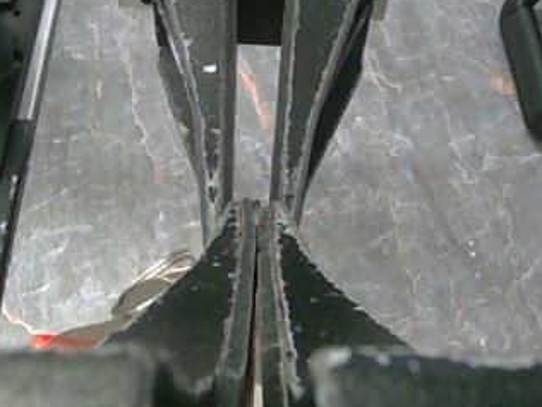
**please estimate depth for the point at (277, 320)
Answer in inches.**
Roughly 3.5 in.

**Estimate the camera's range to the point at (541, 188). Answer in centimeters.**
47.5 cm or so.

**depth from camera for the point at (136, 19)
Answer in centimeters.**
It's roughly 57.2 cm from the lens.

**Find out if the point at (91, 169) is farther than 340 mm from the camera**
yep

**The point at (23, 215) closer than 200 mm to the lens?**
nope

